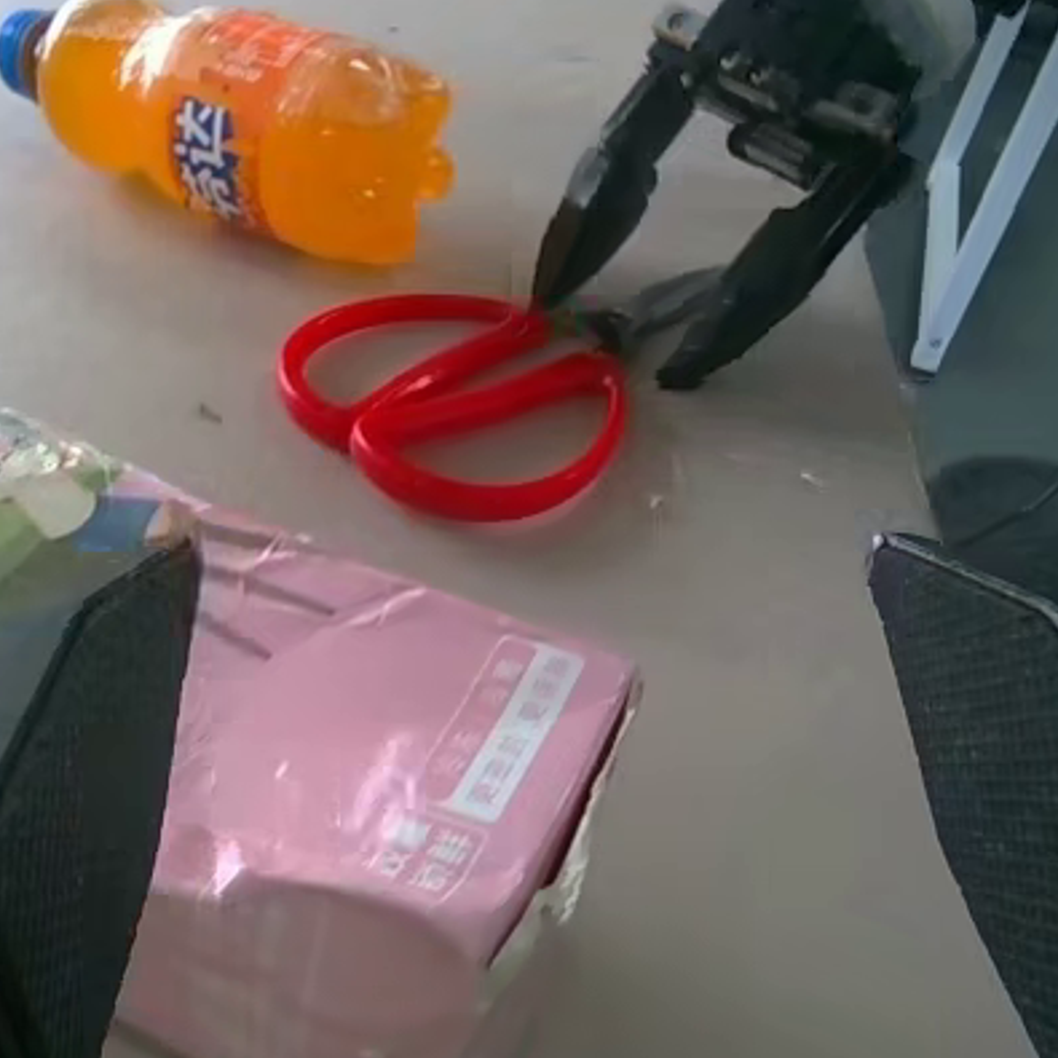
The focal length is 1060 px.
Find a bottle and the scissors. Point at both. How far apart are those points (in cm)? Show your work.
Bottle: at (293, 132), depth: about 28.2 cm
Scissors: at (440, 400), depth: about 26.2 cm
Offset across the image: about 8.3 cm
Depth offset = 28.2 - 26.2 = 2.0 cm
Total distance = sqrt(offset across the image^2 + depth offset^2) = sqrt(8.3^2 + 2.0^2) = 8.5 cm
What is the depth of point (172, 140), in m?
0.30
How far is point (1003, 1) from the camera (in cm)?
24.5
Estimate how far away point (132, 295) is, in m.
0.29
